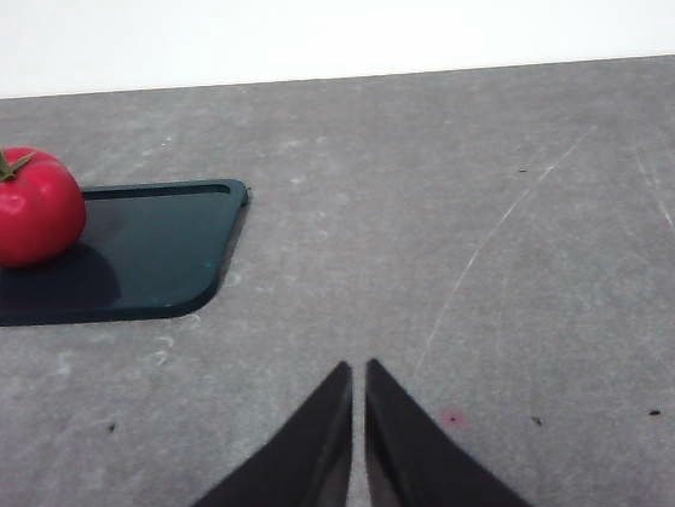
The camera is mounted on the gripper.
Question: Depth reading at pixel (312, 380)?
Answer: 0.275 m

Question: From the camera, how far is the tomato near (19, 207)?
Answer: 0.339 m

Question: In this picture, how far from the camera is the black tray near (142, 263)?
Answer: 0.367 m

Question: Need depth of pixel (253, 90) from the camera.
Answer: 0.673 m

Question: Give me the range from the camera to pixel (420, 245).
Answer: 0.367 m

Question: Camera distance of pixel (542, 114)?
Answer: 0.542 m

